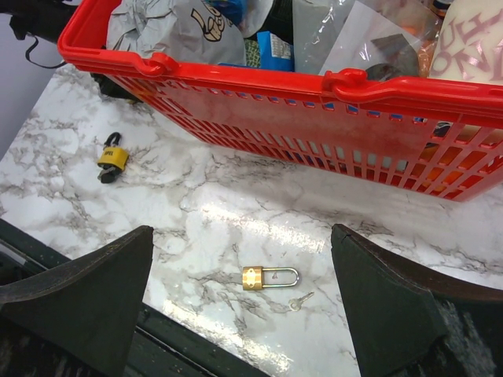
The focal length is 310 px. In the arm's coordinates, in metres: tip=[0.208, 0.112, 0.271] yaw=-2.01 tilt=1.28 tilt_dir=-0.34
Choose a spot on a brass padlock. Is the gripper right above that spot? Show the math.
Brass padlock: at (252, 274)
Going straight down, the gripper lands at: (320, 282)
Gap right in the picture ~ -0.083 m
Gap up in the picture ~ 0.013 m
Picture right, in the arm's axes = (cos(yaw), sin(yaw)) = (cos(-2.01), sin(-2.01)) = (-0.425, -0.905)
Picture up, in the arm's axes = (-sin(yaw), cos(yaw)) = (0.905, -0.425)
Move = gap right * picture right + gap up * picture up = -0.083 * (-0.425, -0.905) + 0.013 * (0.905, -0.425) = (0.047, 0.070) m
New position = tip + move = (0.208, 0.112) + (0.047, 0.070) = (0.255, 0.182) m
Length of the move = sqrt(0.047**2 + 0.070**2) = 0.084 m
Lined up (within 0.02 m)? 0.084 >= 0.02, so no
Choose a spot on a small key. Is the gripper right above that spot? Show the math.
Small key: at (295, 302)
Going straight down, the gripper lands at: (320, 282)
Gap right in the picture ~ -0.032 m
Gap up in the picture ~ -0.023 m
Picture right, in the arm's axes = (cos(yaw), sin(yaw)) = (cos(-2.01), sin(-2.01)) = (-0.425, -0.905)
Picture up, in the arm's axes = (-sin(yaw), cos(yaw)) = (0.905, -0.425)
Move = gap right * picture right + gap up * picture up = -0.032 * (-0.425, -0.905) + (-0.023) * (0.905, -0.425) = (-0.007, 0.039) m
New position = tip + move = (0.208, 0.112) + (-0.007, 0.039) = (0.201, 0.151) m
Length of the move = sqrt((-0.007)**2 + 0.039**2) = 0.040 m
Lined up (within 0.02 m)? 0.040 >= 0.02, so no
